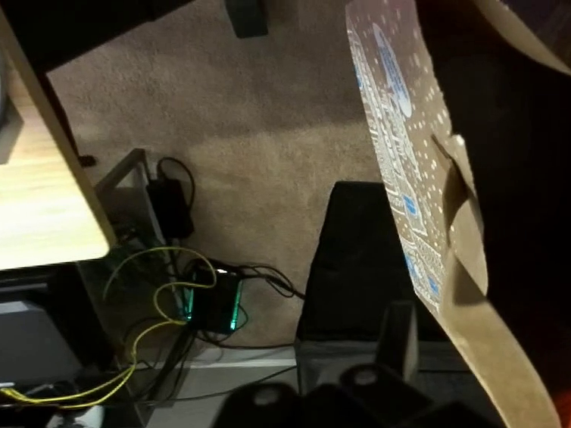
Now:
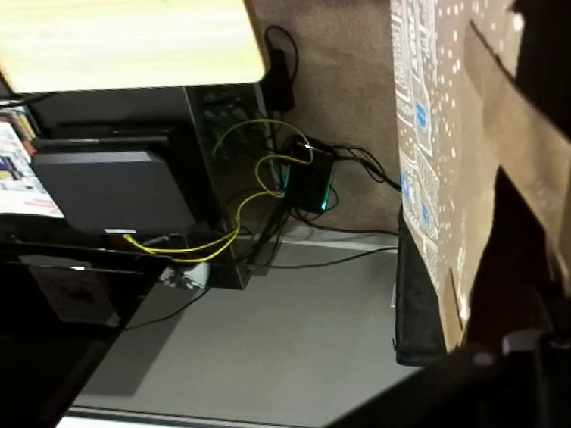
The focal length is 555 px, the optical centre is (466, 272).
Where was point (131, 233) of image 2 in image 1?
[9, 386]
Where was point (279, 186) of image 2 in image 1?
[182, 312]
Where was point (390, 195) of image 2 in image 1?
[300, 307]
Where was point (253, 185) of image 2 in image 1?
[152, 315]
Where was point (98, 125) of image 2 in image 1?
out of view
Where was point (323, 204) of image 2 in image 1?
[232, 324]
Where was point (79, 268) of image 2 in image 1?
out of view
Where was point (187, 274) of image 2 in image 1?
[78, 420]
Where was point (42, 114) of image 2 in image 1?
out of view
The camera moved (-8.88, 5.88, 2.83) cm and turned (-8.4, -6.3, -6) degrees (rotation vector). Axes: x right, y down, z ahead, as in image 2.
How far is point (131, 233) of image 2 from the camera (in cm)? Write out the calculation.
In image 1: (9, 386)
Lens distortion: small
Corrected for the turn = (9, 386) rotated by (8.4, 6.3, 6) degrees = (104, 257)
Disparity in x = 104 - 131 = -27 px
Pixels from centre = 104 - 466 = -362 px
Depth = (focal length · move right - pixels from centre · move ahead) / disparity = (555 · (-8.88) - (-362) · 2.83) / (-27) = (-4928.4 - (-1024.46)) / (-27) = -3903.94 / (-27) = 144.6 cm
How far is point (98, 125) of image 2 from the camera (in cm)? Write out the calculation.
In image 1: out of view, so can't triangulate
Depth ≈ 129.8 cm
